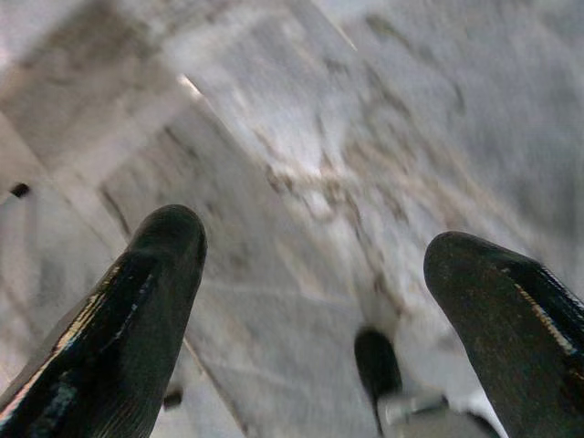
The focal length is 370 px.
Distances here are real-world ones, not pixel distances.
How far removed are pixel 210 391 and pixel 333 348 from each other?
244mm

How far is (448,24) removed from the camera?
745mm

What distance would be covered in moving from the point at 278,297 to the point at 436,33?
0.604m

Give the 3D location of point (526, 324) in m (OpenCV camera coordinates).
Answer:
(0.040, 0.018, 0.064)

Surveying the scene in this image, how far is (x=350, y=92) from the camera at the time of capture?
73.7 centimetres

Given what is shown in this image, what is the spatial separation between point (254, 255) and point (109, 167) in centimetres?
39.5

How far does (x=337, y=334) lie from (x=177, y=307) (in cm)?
61.3

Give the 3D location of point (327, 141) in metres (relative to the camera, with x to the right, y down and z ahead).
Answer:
(0.064, -0.146, 0.724)

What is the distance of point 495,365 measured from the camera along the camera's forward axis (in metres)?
0.074

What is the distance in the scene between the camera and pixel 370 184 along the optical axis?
699mm

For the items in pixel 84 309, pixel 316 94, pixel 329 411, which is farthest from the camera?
pixel 316 94

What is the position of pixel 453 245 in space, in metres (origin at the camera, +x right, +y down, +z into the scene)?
(0.039, 0.007, 0.090)

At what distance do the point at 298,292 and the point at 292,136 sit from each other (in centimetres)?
30.0

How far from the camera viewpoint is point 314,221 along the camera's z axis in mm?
697

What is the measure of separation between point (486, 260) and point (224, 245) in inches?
25.91

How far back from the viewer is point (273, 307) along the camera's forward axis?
0.678m

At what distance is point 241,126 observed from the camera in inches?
29.79

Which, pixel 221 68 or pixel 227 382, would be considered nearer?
pixel 227 382

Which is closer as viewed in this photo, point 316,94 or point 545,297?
point 545,297

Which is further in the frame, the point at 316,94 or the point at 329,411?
the point at 316,94

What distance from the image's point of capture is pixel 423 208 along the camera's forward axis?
2.239ft

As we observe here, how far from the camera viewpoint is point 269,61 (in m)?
0.775

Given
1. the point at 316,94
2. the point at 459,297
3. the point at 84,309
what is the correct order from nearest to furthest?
the point at 84,309
the point at 459,297
the point at 316,94
